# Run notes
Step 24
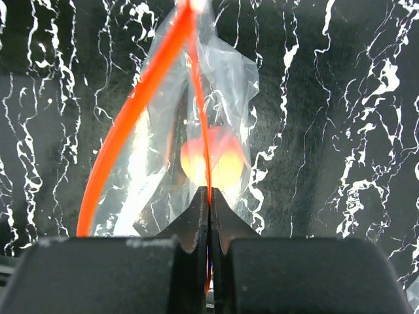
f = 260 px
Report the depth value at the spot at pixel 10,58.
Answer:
about 33.7 cm
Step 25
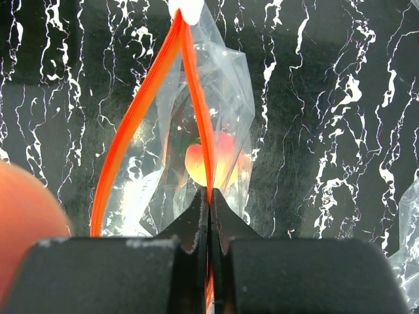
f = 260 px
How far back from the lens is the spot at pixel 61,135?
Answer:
about 39.6 cm
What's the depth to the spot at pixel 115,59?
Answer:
about 37.4 cm
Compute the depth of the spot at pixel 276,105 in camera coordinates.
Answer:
about 37.7 cm
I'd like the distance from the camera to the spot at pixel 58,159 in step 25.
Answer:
about 40.3 cm
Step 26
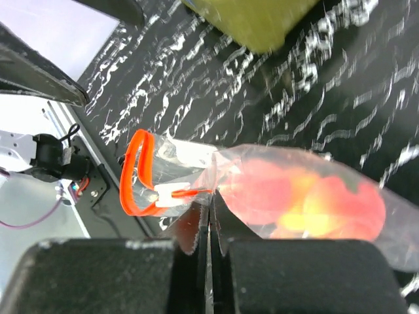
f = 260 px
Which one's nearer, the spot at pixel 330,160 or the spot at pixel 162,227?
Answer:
the spot at pixel 330,160
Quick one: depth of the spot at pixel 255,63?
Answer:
about 47.3 cm
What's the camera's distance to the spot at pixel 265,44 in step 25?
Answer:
about 36.3 cm
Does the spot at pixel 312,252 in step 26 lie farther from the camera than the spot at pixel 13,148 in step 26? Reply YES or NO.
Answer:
NO
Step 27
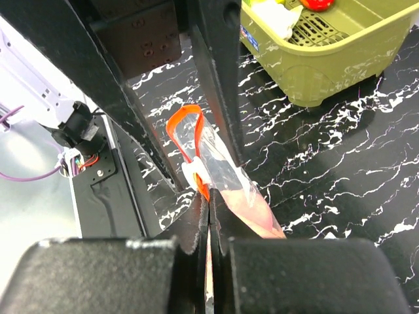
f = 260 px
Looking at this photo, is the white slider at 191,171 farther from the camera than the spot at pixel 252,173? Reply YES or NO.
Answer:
NO
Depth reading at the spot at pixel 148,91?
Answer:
about 67.6 cm
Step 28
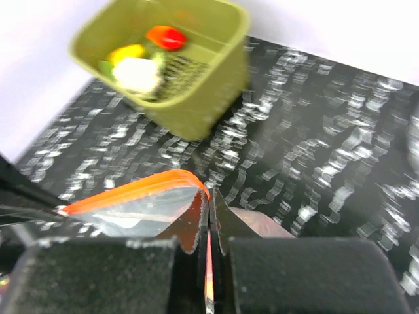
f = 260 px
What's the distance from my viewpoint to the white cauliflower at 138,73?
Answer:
about 60.9 cm
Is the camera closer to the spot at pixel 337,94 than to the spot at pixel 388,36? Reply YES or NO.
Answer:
NO
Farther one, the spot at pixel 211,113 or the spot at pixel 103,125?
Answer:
the spot at pixel 103,125
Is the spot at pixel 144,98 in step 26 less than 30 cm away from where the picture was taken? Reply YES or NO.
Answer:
NO
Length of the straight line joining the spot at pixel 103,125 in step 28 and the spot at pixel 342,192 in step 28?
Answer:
about 59.2 cm
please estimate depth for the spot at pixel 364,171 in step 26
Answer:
about 35.6 cm
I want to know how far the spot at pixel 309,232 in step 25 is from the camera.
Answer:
about 40.9 cm
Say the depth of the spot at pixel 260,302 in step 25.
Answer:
about 2.9 cm
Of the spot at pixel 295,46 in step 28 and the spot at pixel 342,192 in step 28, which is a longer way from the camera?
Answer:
the spot at pixel 295,46 in step 28
